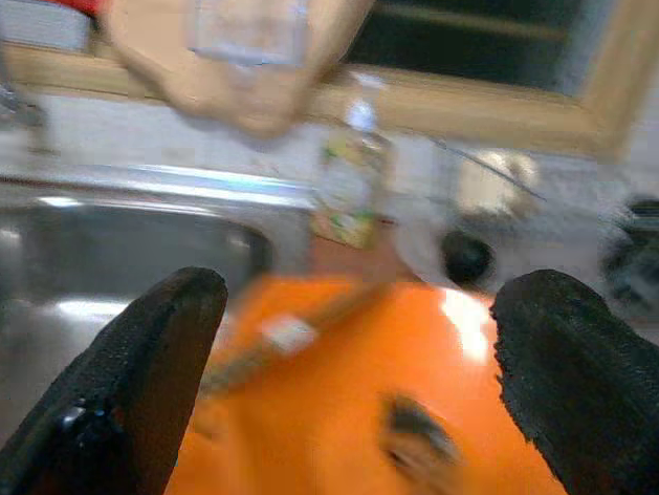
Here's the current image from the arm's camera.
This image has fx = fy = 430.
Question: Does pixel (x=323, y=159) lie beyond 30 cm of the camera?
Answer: Yep.

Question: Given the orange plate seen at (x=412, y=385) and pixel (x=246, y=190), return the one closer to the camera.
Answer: It's the orange plate seen at (x=412, y=385).

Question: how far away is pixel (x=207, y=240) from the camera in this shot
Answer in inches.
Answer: 20.3 in.

